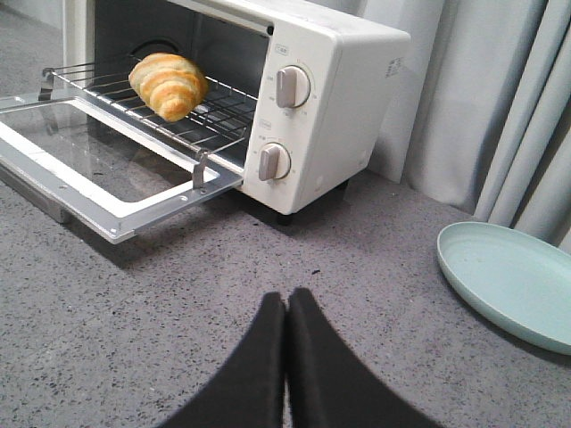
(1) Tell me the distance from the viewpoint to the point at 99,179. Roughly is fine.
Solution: 47 cm
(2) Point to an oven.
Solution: 331,106
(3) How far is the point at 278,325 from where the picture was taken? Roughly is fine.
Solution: 9 cm
